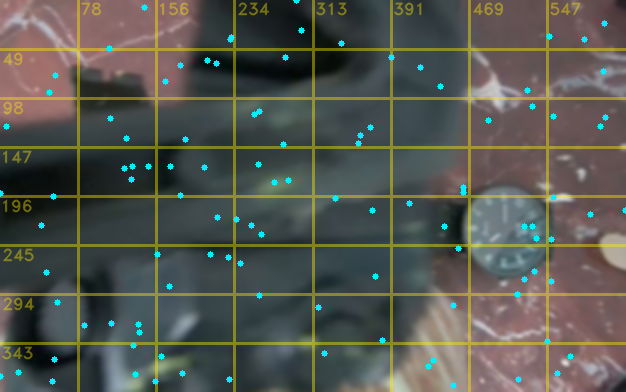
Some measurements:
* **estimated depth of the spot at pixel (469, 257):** 24.1 cm
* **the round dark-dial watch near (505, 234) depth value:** 24.1 cm
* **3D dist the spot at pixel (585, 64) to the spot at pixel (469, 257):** 10.4 cm
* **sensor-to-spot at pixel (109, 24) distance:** 28.1 cm
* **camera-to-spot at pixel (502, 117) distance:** 25.6 cm
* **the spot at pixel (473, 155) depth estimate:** 25.7 cm
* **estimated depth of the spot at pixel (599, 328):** 24.7 cm
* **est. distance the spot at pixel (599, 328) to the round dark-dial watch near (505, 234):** 5.8 cm
